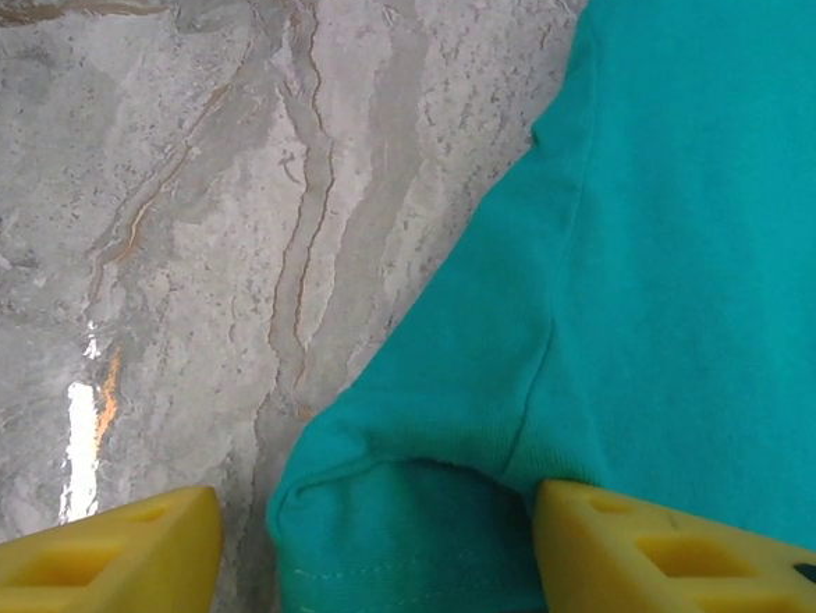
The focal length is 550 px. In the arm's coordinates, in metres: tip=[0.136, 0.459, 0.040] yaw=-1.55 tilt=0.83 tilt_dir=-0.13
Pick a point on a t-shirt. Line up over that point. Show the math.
T-shirt: pixel (663, 248)
Spot straight below the gripper: (368, 511)
Error right in the image ≈ 0.066 m
Error up in the image ≈ 0.054 m
Image right, in the arm's axes = (cos(yaw), sin(yaw)) = (cos(-1.55), sin(-1.55)) = (0.021, -1.000)
Image up, in the arm's axes = (-sin(yaw), cos(yaw)) = (1.000, 0.021)
Move = error right · image right + error up · image up = 0.066 · (0.021, -1.000) + 0.054 · (1.000, 0.021) = (0.055, -0.065) m
New position = tip + move = (0.136, 0.459) + (0.055, -0.065) = (0.191, 0.394) m
Length of the move = √(0.055² + (-0.065)²) = 0.085 m
Lined up already (within 0.02 m)? 0.085 ≥ 0.02, so no
